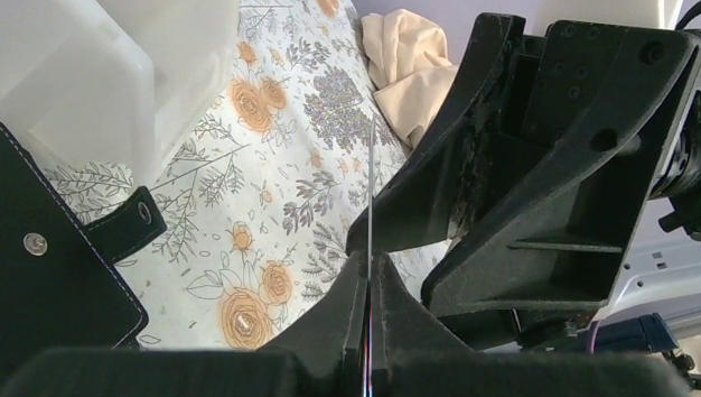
Question: Tell me the distance from the camera to the surface at column 427, row 15. I need it in inches. Digits only.
Answer: 28.4

Question: nearer the camera? the surface at column 445, row 285 or the surface at column 454, row 231
Answer: surface at column 445, row 285

Question: Tell me the distance from the viewpoint to the surface at column 245, row 251. I need it in inches. Digits only.
Answer: 12.1

